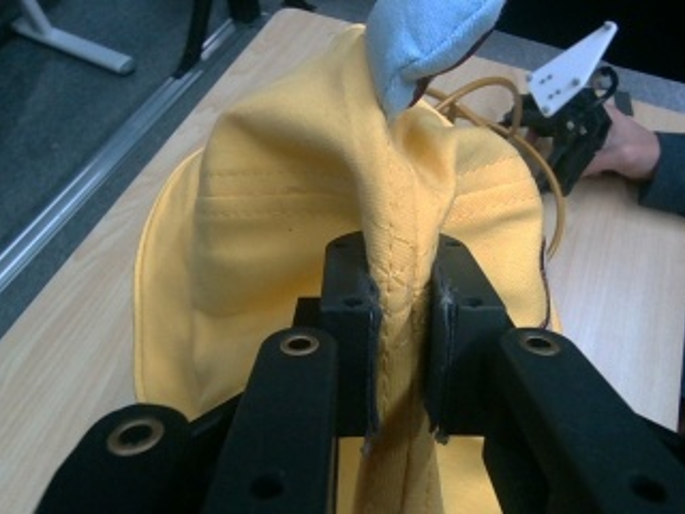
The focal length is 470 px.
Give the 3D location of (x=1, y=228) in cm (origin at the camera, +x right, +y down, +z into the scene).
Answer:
(-93.0, -7.9, 126.9)

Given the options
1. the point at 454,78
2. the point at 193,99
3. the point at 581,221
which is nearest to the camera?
the point at 581,221

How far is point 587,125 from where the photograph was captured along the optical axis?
1.441 feet

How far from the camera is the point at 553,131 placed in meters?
0.462

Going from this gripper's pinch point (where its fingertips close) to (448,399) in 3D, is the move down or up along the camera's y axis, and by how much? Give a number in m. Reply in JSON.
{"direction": "down", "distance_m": 0.018}

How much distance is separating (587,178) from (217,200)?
0.512m

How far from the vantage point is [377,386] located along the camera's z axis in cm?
8.9

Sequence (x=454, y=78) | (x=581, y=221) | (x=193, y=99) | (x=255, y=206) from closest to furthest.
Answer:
(x=255, y=206), (x=581, y=221), (x=454, y=78), (x=193, y=99)

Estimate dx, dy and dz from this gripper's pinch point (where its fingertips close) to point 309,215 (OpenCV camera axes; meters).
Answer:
(-0.021, -0.020, 0.024)

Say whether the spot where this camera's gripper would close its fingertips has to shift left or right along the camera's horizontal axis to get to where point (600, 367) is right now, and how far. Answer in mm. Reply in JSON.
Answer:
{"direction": "right", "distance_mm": 226}

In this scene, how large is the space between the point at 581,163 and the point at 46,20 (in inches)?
74.56

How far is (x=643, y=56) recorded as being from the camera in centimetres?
126.5

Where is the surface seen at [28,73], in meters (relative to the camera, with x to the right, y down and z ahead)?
(-1.072, -0.626, 1.591)

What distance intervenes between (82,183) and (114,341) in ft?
3.540

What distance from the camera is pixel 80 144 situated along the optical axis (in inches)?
55.90

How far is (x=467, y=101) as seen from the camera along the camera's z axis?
593 mm

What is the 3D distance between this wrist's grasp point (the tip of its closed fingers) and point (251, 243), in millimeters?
53

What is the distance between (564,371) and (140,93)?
172.0cm

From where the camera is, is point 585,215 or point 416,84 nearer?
point 416,84

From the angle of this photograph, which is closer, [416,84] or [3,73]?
[416,84]

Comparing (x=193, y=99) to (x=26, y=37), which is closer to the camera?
(x=193, y=99)

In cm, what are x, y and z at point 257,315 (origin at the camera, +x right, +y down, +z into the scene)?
(-3.0, 2.1, 16.3)

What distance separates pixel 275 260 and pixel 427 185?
0.217 feet

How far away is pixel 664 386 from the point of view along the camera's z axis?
1.352 feet

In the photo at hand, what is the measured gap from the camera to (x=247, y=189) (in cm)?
13.7

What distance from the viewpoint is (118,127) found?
1.456m

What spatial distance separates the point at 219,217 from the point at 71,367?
1.247 feet
